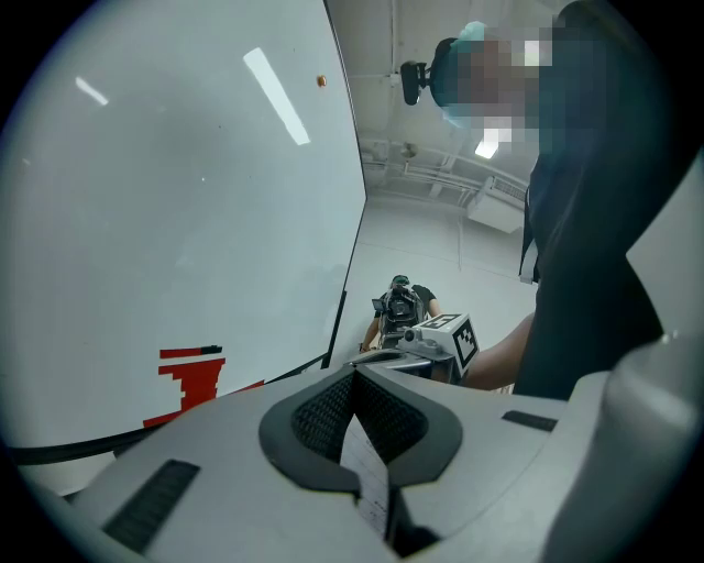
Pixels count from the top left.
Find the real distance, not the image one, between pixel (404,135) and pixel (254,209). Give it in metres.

2.36m

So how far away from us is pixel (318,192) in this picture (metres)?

0.41m

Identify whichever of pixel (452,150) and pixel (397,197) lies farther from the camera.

pixel (397,197)

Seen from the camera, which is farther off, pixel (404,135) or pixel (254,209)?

pixel (404,135)

